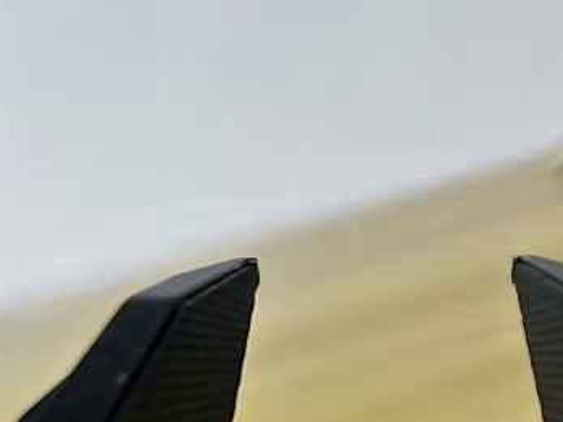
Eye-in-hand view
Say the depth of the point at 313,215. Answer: 60.0 cm
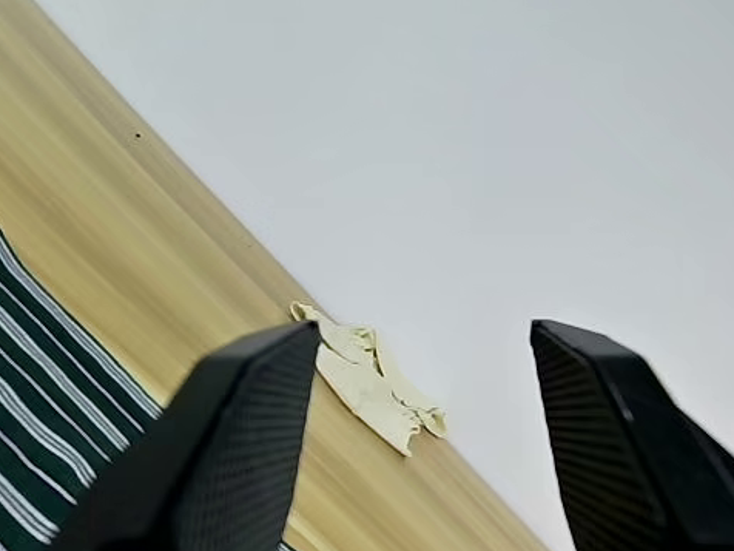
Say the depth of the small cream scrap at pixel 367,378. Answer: 59.7 cm
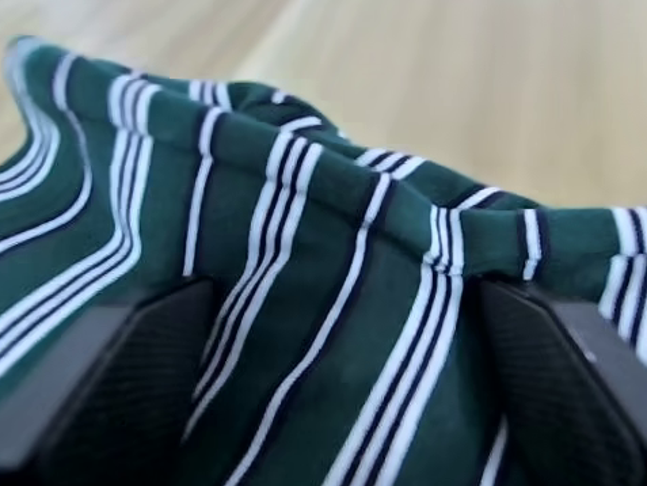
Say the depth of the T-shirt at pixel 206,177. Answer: 10.7 cm
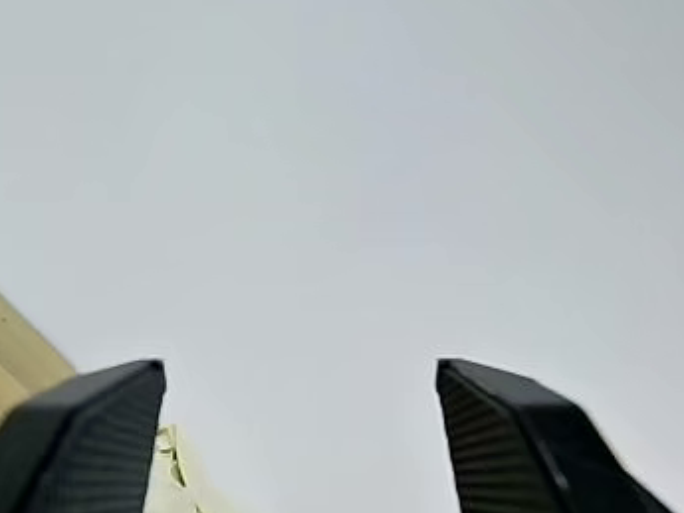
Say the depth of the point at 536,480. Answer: 6.6 cm
